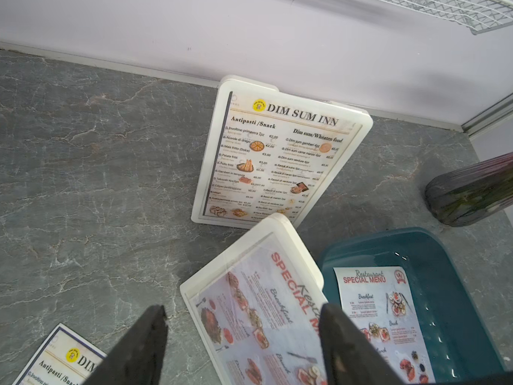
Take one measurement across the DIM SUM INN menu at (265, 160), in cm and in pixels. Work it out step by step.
True size: about 16.5 cm
Opposite edges: (206, 147), (335, 175)
Size in pixels = sqrt((335 - 206)^2 + (175 - 147)^2) = 132 px
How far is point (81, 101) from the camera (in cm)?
42.0
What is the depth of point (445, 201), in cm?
50.7
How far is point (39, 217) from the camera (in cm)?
33.4
